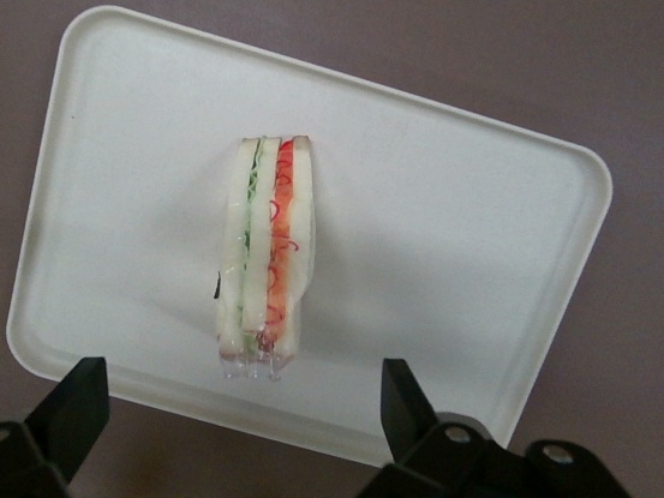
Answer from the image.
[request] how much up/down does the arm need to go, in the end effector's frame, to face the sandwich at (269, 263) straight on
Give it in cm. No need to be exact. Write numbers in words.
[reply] up: one centimetre
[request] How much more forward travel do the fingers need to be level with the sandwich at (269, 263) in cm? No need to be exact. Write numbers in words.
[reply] nine centimetres
